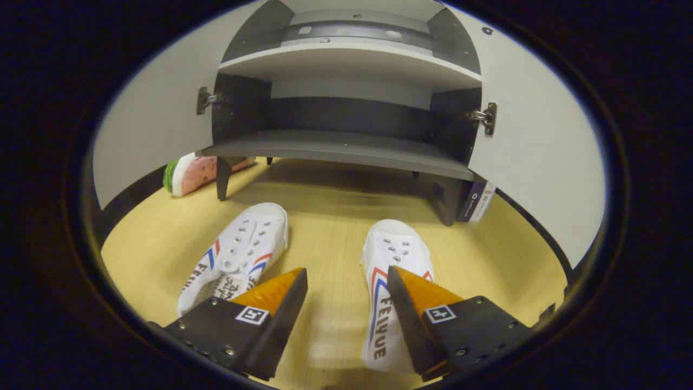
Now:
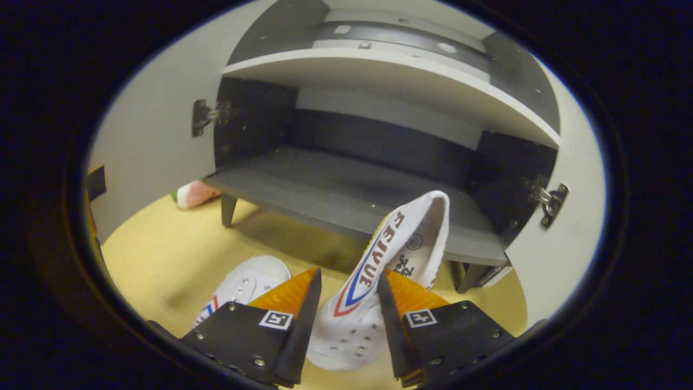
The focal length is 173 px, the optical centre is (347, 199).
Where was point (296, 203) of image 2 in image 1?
[287, 147]
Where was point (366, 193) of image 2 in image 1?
[340, 141]
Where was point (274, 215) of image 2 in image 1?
[264, 186]
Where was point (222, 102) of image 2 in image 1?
[216, 91]
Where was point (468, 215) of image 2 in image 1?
[431, 152]
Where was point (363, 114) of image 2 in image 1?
[328, 94]
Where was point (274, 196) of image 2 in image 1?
[268, 147]
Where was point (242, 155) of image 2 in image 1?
[232, 135]
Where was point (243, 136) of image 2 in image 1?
[232, 119]
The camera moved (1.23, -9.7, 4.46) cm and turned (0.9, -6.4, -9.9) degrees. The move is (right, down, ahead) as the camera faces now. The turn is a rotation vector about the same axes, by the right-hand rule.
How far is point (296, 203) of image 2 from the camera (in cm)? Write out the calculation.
In image 1: (287, 147)
Lens distortion: too large to triangulate
Estimated depth ≈ 19.0 cm
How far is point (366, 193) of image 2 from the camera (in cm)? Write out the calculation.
In image 1: (340, 141)
Lens distortion: too large to triangulate
Estimated depth ≈ 24.1 cm
